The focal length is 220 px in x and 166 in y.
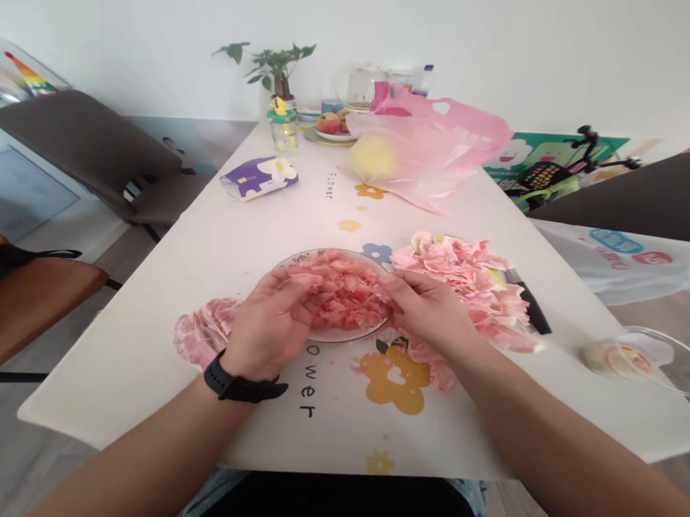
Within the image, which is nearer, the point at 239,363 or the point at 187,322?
the point at 239,363

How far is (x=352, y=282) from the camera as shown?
32.9 cm

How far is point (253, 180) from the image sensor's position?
51.5 cm

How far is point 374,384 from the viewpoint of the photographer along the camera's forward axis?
286 mm

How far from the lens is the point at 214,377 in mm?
186

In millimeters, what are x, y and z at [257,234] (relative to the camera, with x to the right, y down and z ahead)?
(-183, -66, 452)

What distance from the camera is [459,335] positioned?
222mm

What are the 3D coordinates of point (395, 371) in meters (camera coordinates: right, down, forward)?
(0.065, 0.198, 0.298)

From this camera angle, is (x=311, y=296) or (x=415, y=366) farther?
(x=415, y=366)

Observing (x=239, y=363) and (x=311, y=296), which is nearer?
(x=239, y=363)

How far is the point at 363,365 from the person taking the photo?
0.985 feet

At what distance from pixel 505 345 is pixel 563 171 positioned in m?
1.430

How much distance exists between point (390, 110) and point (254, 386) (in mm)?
774

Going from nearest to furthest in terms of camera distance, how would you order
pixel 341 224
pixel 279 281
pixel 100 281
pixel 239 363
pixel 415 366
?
pixel 239 363 → pixel 279 281 → pixel 415 366 → pixel 341 224 → pixel 100 281

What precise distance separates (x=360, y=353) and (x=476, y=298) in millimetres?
208

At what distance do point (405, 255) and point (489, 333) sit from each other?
192 millimetres

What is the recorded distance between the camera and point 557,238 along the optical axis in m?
0.682

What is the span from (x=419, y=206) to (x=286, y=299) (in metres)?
0.451

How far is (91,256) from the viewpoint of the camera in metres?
1.167

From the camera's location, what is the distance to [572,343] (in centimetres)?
34.3

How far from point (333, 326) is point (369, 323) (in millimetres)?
50

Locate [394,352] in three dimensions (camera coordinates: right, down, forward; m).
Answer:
(0.068, 0.174, 0.315)

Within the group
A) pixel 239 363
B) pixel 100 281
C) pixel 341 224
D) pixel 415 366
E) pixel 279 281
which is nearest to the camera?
pixel 239 363
